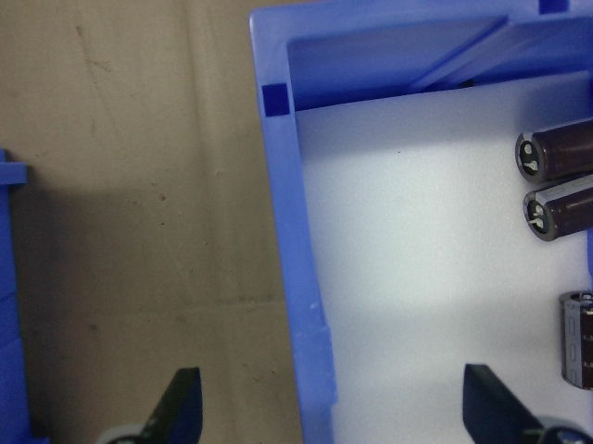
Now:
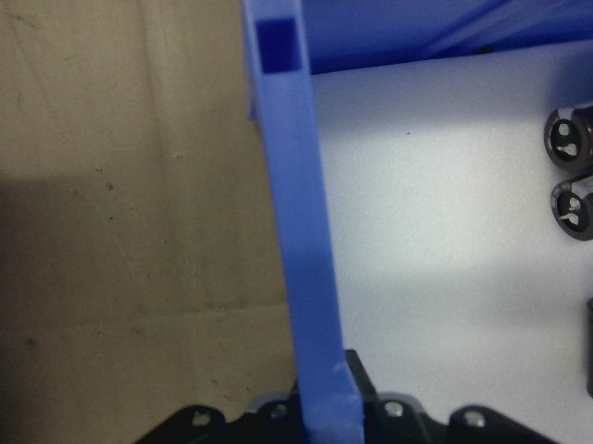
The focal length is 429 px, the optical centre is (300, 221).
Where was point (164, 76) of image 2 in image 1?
[209, 109]
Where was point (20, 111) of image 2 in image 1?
[93, 137]
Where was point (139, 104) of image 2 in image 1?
[188, 132]
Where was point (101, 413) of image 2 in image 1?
[148, 389]
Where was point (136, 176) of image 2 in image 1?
[184, 189]
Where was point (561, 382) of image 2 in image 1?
[542, 366]
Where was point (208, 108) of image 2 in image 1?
[244, 134]
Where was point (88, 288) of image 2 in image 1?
[142, 282]
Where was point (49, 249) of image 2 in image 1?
[111, 249]
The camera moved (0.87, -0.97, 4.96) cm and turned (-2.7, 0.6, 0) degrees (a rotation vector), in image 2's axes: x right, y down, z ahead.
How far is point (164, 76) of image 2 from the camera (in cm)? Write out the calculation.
In image 1: (209, 109)
Lens distortion: small
Corrected for the turn = (209, 109) rotated by (2.7, -0.6, 0) degrees = (203, 87)
Disparity in x = 203 - 164 = 39 px
Pixels from centre = 203 - 300 = -97 px
Depth = (focal length × move right - pixels from centre × move ahead) / disparity = (429 × 0.87 - (-97) × 4.96) / 39 = (373.23 - (-481.12)) / 39 = 854.35 / 39 = 21.9 cm
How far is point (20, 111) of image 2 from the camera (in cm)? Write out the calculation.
In image 1: (93, 137)
Lens distortion: small
Corrected for the turn = (93, 137) rotated by (2.7, -0.6, 0) degrees = (85, 115)
Disparity in x = 85 - 20 = 65 px
Pixels from centre = 85 - 300 = -215 px
Depth = (focal length × move right - pixels from centre × move ahead) / disparity = (429 × 0.87 - (-215) × 4.96) / 65 = (373.23 - (-1066.4)) / 65 = 1439.63 / 65 = 22.1 cm
